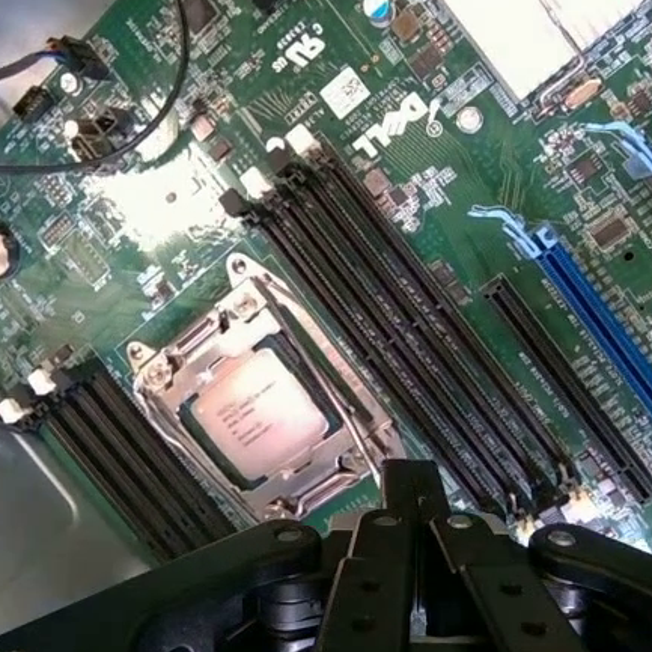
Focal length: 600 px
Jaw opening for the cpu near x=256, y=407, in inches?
It measures about 1.8 inches.
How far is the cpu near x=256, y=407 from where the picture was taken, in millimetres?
217 millimetres or so.
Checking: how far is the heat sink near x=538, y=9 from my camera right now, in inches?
Approximately 6.7 inches.
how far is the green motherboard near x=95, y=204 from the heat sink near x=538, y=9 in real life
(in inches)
Roughly 6.5 inches in a straight line.
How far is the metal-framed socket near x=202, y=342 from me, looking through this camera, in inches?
That's 8.6 inches.
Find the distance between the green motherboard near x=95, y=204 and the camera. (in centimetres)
Depth: 22.0 centimetres.
